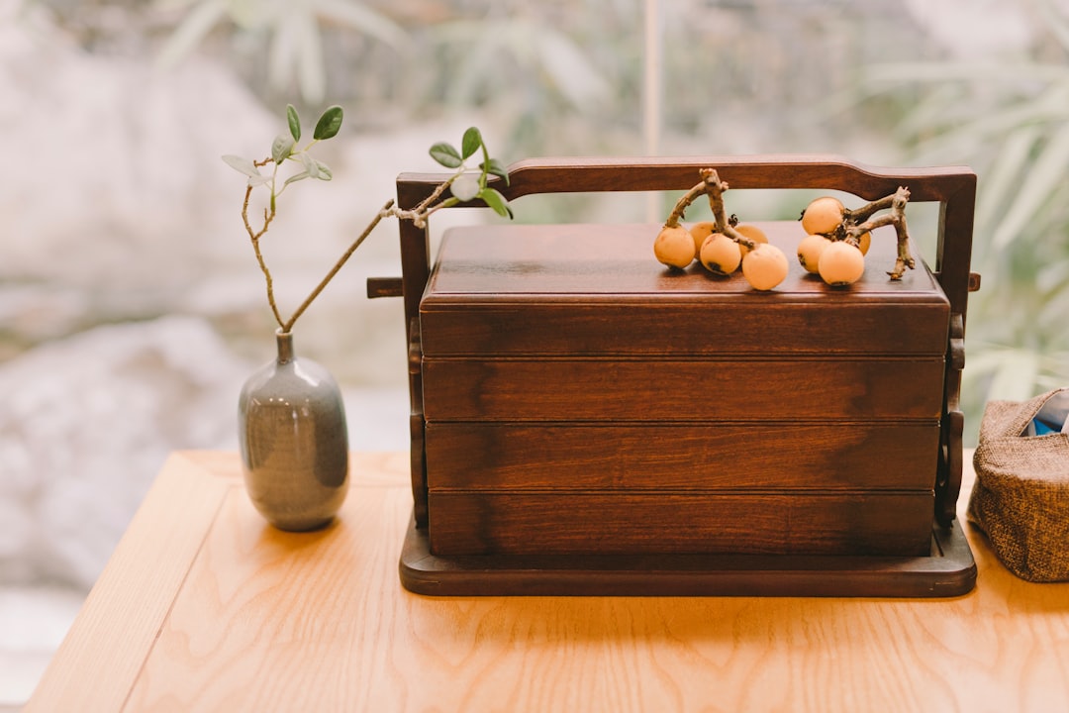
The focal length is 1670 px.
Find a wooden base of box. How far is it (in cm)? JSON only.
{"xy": [691, 574], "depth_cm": 109.9}
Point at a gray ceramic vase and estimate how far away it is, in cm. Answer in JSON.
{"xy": [293, 442], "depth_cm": 115.4}
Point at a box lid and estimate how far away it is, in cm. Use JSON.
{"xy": [659, 298], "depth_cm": 105.2}
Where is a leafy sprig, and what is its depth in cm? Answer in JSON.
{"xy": [321, 170], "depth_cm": 111.7}
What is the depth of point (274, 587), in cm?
113.4
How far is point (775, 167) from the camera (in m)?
1.092
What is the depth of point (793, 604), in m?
1.099
